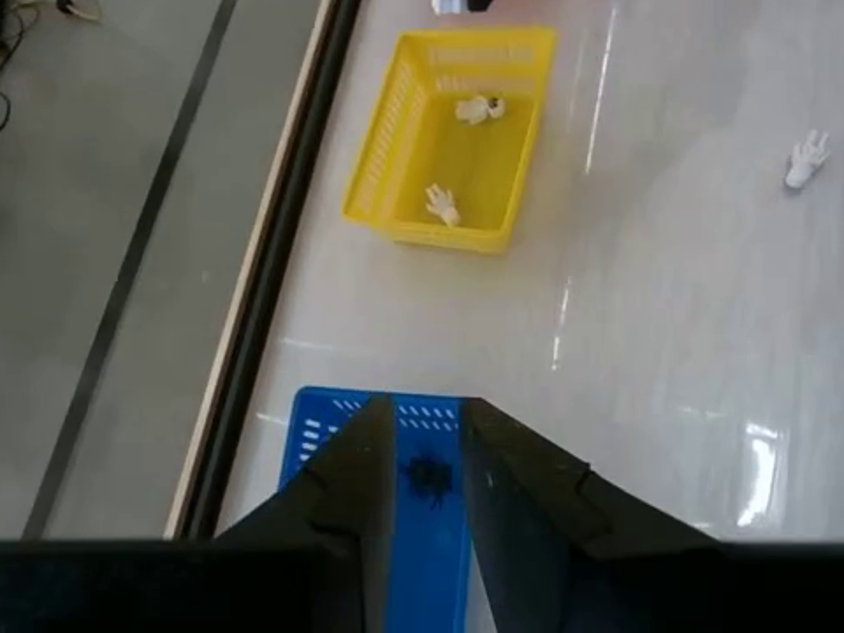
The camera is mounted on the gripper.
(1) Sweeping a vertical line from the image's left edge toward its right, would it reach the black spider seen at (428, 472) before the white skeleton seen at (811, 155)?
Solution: Yes
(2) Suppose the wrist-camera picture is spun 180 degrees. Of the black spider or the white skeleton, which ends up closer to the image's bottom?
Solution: The white skeleton
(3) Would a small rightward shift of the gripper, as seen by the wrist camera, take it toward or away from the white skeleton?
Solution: Toward
